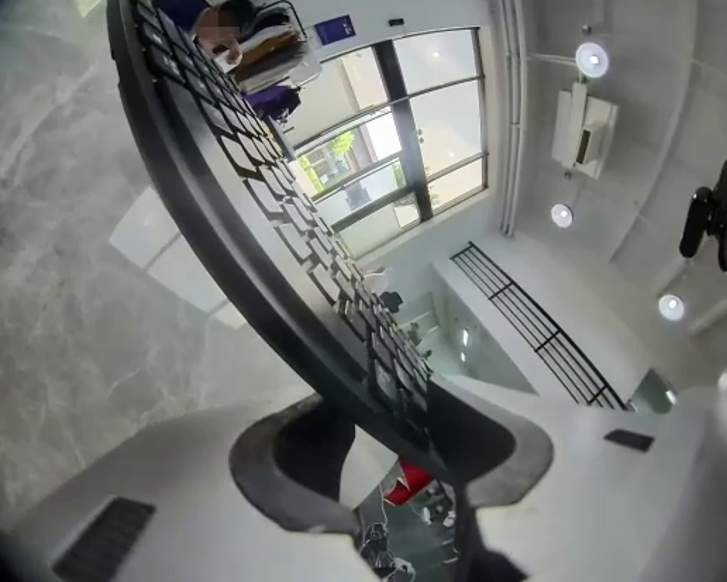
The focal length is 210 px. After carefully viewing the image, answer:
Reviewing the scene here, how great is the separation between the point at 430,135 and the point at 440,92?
786 mm

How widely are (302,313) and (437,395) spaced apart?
67mm

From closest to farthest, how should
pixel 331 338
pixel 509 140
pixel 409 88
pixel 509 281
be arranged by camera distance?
pixel 331 338, pixel 409 88, pixel 509 140, pixel 509 281

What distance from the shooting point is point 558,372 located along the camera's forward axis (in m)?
2.827

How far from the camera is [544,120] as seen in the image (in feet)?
7.322

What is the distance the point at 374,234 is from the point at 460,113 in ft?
9.516

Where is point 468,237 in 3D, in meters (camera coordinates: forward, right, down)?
(4.568, 2.488, -1.257)

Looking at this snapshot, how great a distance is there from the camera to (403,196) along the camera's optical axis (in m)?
3.813

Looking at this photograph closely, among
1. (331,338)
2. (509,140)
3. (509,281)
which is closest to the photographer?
(331,338)

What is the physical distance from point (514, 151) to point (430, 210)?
6.958 feet

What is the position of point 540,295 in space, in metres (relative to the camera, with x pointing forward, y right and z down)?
(3.515, 3.598, 0.162)

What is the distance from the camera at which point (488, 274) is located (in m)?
4.220

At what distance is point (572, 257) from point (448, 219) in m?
3.140

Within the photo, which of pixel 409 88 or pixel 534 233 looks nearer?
pixel 409 88

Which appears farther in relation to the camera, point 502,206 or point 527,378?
point 502,206

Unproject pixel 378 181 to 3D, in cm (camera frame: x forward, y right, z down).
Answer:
(346.8, 23.4, -195.1)

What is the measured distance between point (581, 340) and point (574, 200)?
273.2 centimetres

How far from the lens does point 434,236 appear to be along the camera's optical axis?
164.93 inches

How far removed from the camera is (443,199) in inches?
163.62

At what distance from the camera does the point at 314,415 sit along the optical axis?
7.1cm

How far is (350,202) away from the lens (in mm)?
3582

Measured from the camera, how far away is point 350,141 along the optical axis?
9.399 ft
